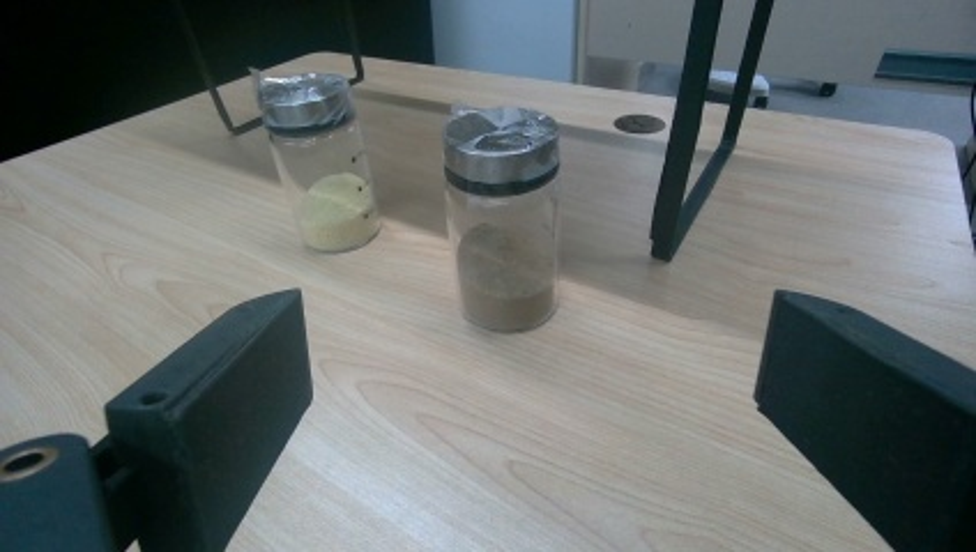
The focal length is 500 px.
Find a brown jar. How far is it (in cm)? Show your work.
Location: (502, 219)
Edge pixels: (501, 109), (501, 332)
Span in the image = 332 - 109 = 223 px
Physical span ≈ 13.7 cm
Distance = focal length * physical span / span in the image = 500 * 13.7 / 223 = 30.7 cm
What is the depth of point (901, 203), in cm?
42.1
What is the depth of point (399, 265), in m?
0.40
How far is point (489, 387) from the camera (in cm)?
29.5
